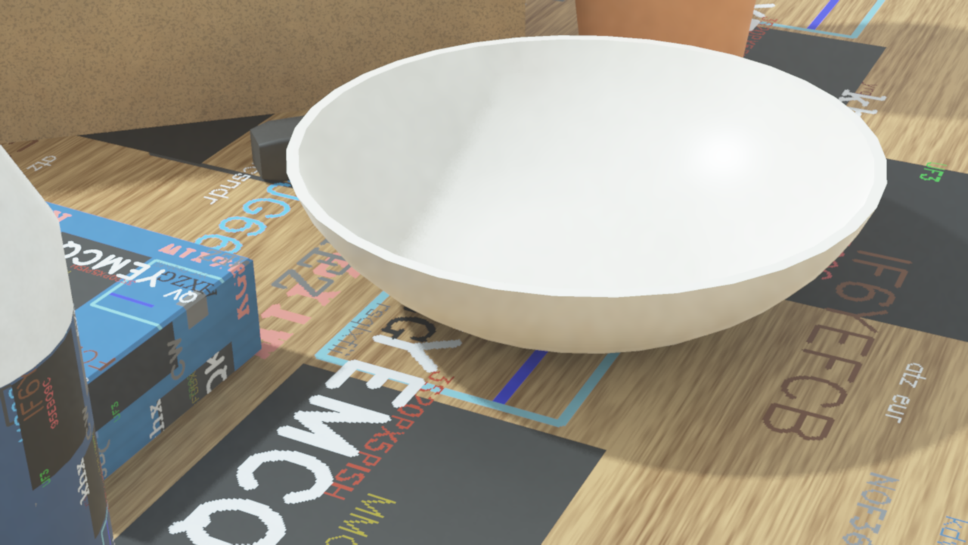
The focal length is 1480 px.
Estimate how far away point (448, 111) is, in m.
0.438
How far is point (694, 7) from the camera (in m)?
0.491
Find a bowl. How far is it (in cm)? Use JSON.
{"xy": [585, 188], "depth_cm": 43.7}
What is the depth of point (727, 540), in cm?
30.9
